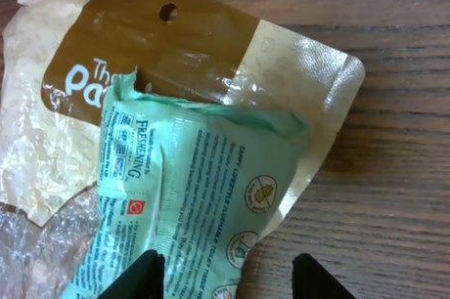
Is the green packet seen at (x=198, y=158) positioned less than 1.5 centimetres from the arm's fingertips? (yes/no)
no
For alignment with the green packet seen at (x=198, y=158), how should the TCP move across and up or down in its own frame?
left: 1.2 centimetres, then up: 2.8 centimetres
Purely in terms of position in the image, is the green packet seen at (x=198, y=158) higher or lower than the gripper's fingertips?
higher
